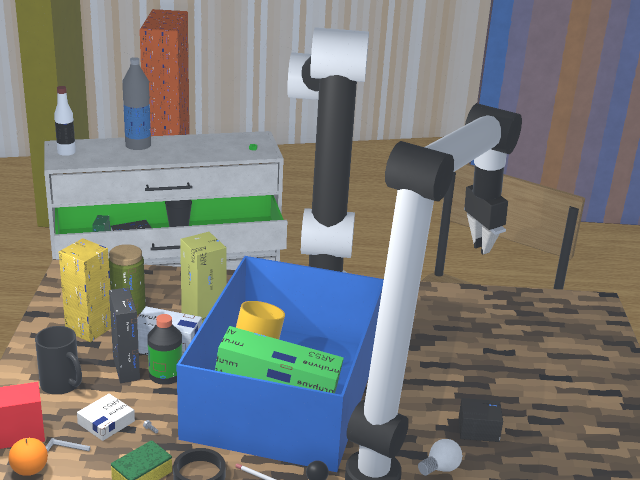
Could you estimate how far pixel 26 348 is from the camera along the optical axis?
2.056m

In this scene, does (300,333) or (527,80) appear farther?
(527,80)

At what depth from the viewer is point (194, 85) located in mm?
4823

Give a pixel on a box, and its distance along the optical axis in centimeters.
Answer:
(202, 273), 205.0 centimeters

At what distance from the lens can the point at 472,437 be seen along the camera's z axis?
1.874 metres

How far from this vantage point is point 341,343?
2124mm

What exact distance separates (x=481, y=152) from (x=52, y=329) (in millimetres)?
893

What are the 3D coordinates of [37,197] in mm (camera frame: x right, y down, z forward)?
(-1172, -176, 4141)

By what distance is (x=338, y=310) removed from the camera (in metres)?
2.098

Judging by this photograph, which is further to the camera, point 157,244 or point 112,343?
point 157,244

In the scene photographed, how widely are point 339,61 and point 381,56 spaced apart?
302.5 cm

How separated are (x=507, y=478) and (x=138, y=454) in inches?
25.87

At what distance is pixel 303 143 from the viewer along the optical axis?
5107mm

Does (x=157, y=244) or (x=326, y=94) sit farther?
(x=157, y=244)

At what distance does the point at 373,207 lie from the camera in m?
4.526

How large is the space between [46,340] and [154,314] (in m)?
0.226

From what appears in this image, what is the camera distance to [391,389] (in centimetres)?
164.7

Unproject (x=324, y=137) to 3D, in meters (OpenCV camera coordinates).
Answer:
(0.009, -0.215, 2.096)
